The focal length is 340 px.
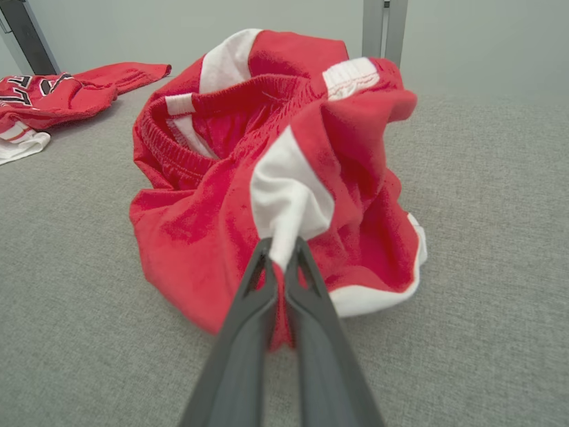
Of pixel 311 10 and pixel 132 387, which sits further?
pixel 311 10

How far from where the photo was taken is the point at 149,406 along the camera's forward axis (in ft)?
0.53

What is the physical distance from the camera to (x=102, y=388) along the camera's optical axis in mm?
171

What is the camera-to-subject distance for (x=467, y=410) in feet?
0.47

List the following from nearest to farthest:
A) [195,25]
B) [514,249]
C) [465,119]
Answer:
1. [514,249]
2. [465,119]
3. [195,25]

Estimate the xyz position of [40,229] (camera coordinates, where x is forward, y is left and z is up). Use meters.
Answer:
(0.264, 0.196, -0.013)

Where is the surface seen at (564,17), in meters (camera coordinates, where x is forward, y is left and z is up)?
(0.540, -0.439, 0.307)

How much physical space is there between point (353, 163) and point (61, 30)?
1186 millimetres

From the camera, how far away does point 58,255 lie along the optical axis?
240mm

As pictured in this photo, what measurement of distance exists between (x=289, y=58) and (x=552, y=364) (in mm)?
210

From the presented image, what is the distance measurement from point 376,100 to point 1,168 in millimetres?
399

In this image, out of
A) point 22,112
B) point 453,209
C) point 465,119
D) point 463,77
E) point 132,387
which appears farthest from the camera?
point 463,77

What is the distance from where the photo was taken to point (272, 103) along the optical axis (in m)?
0.21

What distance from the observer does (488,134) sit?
0.29 meters

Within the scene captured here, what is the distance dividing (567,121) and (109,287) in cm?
38.8

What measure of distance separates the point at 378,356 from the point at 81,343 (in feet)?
0.54

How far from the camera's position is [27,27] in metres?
0.98

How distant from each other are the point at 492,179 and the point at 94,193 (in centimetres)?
31.0

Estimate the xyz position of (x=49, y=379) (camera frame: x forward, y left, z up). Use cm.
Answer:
(18.0, 13.1, -9.3)

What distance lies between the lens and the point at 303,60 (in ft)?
0.69

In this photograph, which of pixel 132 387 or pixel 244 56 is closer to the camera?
pixel 132 387

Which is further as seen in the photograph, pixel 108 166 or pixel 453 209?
pixel 108 166

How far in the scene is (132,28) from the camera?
2.842 ft
